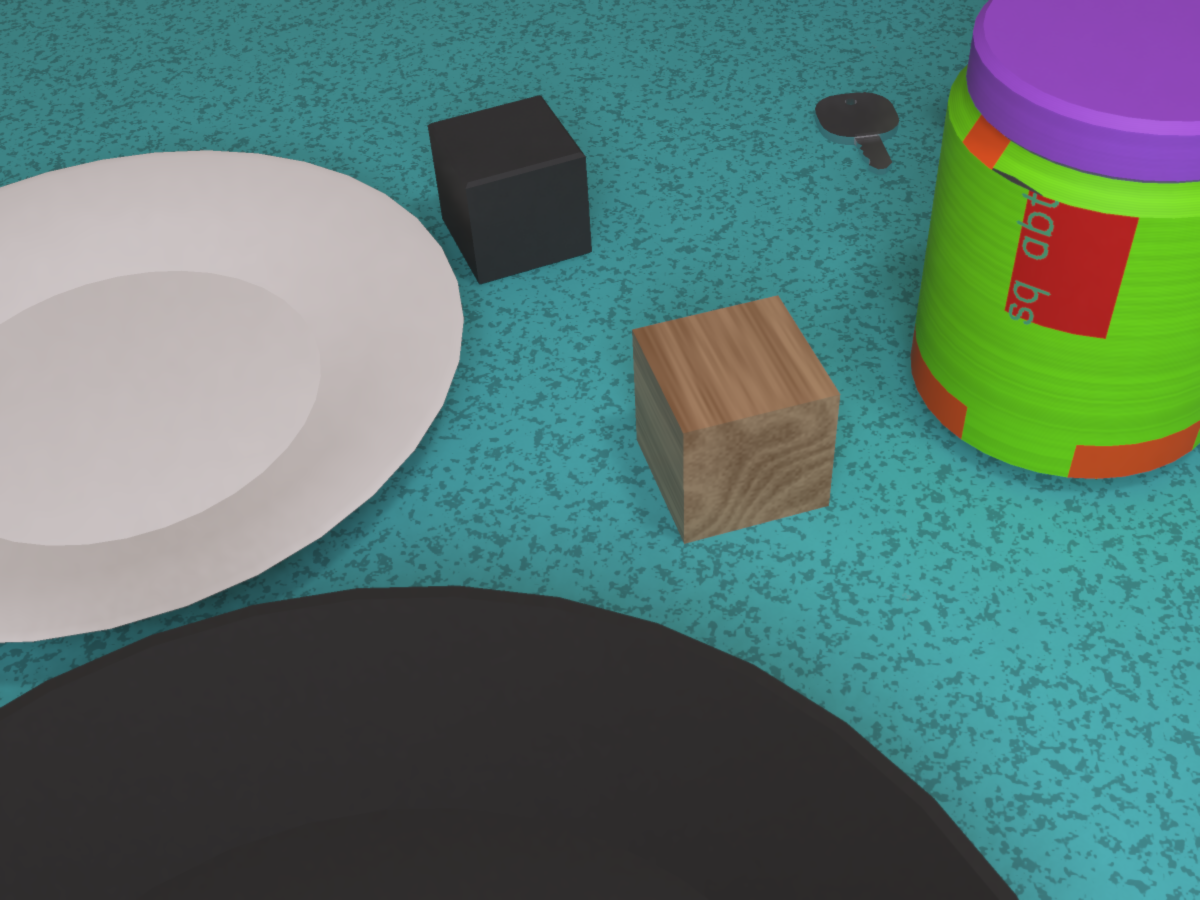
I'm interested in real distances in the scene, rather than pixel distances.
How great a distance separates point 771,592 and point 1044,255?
0.10m

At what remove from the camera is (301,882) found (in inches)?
11.14

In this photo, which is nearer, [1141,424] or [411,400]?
[1141,424]

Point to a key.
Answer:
[860, 125]

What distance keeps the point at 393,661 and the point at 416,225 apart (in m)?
0.17

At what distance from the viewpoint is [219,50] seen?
0.53m

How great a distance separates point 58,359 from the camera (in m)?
0.40

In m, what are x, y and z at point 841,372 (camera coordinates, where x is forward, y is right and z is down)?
(0.388, 0.067, -0.022)

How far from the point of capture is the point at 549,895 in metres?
0.28

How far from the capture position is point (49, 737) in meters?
0.27

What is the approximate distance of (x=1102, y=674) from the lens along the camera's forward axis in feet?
1.03

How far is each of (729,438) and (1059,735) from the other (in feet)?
0.32

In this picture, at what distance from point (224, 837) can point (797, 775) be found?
120mm

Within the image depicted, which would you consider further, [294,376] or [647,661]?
[294,376]

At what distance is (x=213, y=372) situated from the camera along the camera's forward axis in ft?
1.29

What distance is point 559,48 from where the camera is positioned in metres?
0.52

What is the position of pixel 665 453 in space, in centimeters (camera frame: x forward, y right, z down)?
(34.2, 1.6, 0.1)
